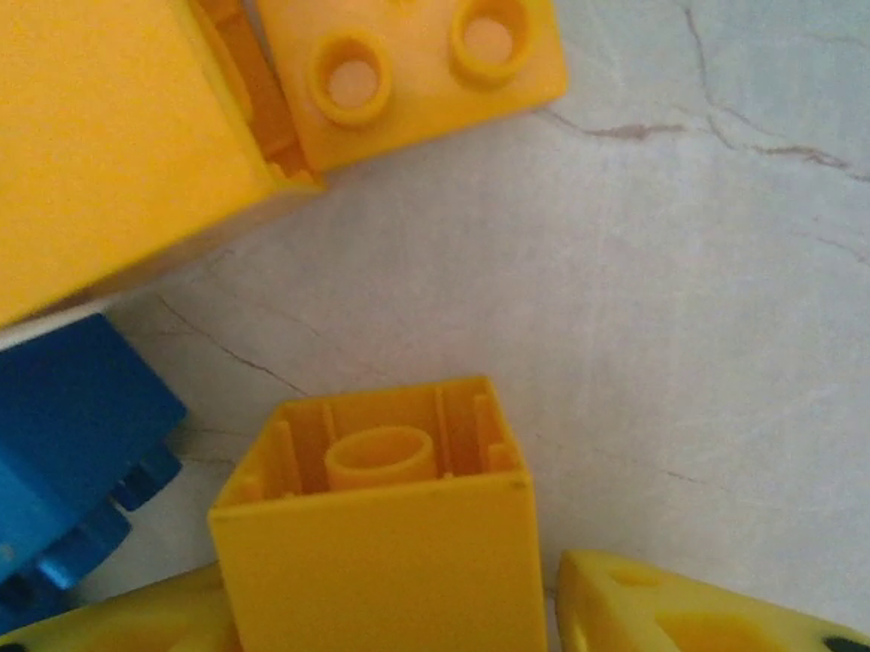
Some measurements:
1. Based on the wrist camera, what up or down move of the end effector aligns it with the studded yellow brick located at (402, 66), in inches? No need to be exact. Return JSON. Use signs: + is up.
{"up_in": 3}
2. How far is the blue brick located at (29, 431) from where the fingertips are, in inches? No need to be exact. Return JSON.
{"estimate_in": 2}
